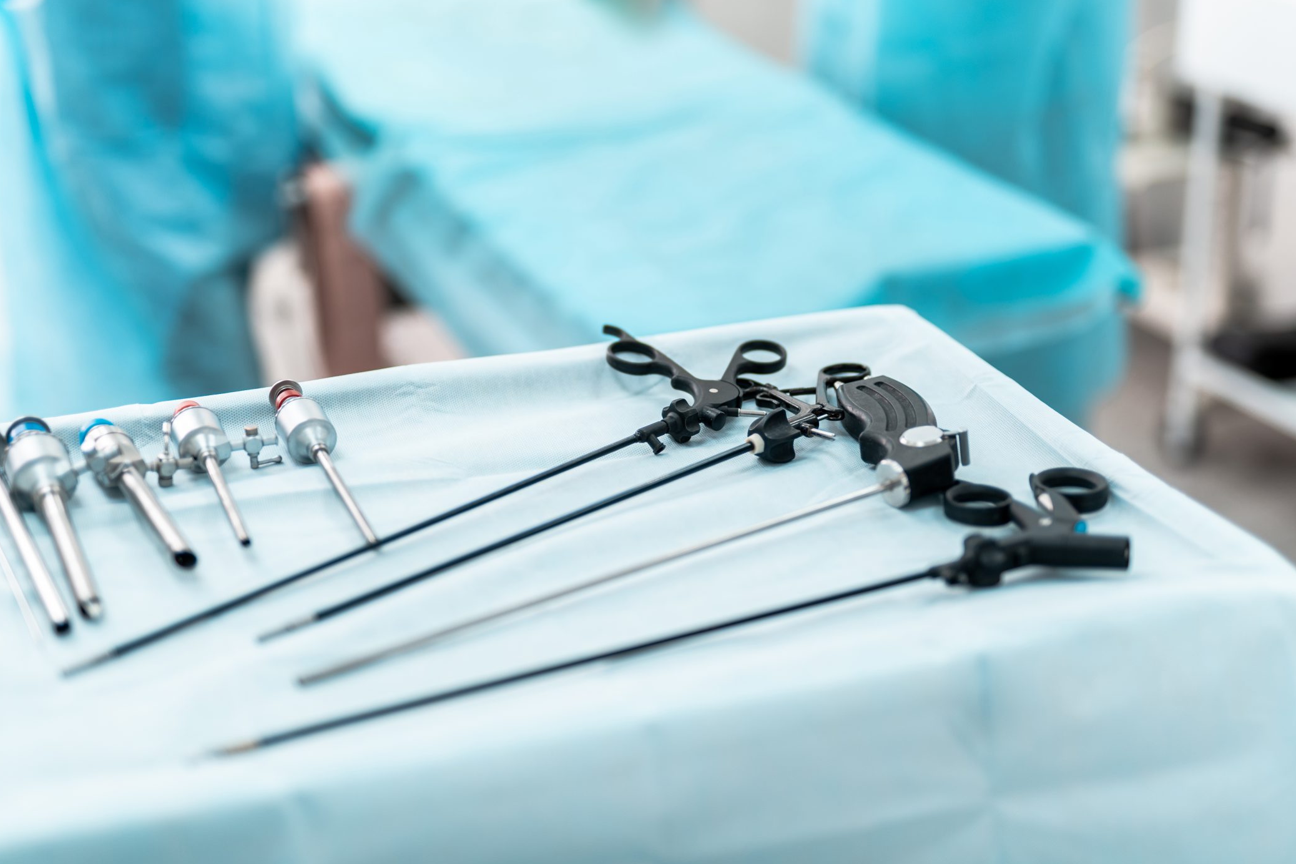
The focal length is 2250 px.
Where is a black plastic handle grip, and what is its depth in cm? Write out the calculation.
Pixel: (1079, 550)
Endpoints: (1026, 549), (1130, 554)
Size in the image = √((1130 − 1026)² + (554 − 549)²) = 104 px
Actual size ≈ 4.4 cm
Distance = focal length × actual size / size in the image = 2250 × 4.4 / 104 = 95.2 cm
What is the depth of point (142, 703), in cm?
89.4
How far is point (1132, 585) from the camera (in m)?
0.94
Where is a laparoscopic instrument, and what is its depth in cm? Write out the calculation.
Pixel: (965, 574)
Endpoints: (211, 753), (1125, 542)
Size in the image = √((1125 − 211)² + (753 − 542)²) = 938 px
Actual size ≈ 39.3 cm
Distance = focal length × actual size / size in the image = 2250 × 39.3 / 938 = 94.3 cm
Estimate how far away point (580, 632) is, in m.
0.94
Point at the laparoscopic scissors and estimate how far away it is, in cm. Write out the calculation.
Pixel: (622, 358)
Endpoints: (65, 672), (781, 346)
Size in the image = √((781 − 65)² + (672 − 346)²) = 787 px
Actual size ≈ 38.5 cm
Distance = focal length × actual size / size in the image = 2250 × 38.5 / 787 = 110.1 cm
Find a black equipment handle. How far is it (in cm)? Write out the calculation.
Pixel: (1032, 554)
Endpoints: (933, 569), (1130, 545)
Size in the image = √((1130 − 933)² + (569 − 545)²) = 198 px
Actual size ≈ 8.3 cm
Distance = focal length × actual size / size in the image = 2250 × 8.3 / 198 = 94.3 cm
